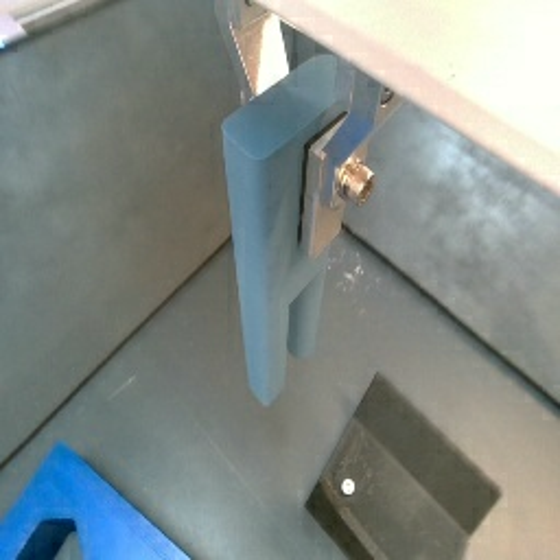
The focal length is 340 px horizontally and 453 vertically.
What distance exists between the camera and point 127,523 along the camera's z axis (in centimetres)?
23.8

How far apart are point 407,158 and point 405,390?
0.657ft

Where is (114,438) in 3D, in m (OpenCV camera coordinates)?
(-0.145, 0.107, 0.310)

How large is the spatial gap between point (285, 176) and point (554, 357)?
14.57 inches

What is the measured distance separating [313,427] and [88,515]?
191 mm

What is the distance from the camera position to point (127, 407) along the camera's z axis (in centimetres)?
32.3

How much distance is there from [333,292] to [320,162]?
286 millimetres

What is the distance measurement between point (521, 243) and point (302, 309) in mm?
286

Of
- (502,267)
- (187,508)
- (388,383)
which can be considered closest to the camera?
(187,508)

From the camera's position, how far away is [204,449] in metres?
0.311

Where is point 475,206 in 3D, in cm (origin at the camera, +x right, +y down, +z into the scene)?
(22.2, -6.2, 37.2)

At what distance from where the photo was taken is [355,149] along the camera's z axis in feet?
0.395

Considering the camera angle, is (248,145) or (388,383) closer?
(248,145)

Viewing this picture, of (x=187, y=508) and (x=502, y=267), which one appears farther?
(x=502, y=267)

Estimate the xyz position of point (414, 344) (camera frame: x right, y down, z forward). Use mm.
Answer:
(154, 51, 374)

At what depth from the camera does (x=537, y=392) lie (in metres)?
0.357

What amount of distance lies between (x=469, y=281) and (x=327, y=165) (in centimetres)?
32.3

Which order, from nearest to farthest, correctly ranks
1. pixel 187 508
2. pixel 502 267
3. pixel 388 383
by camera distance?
pixel 187 508, pixel 388 383, pixel 502 267

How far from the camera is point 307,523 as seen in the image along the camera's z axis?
0.952ft

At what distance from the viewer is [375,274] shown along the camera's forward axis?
1.351 ft

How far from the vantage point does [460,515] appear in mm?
289

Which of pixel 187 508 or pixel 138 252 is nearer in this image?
pixel 187 508

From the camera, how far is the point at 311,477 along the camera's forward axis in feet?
1.007
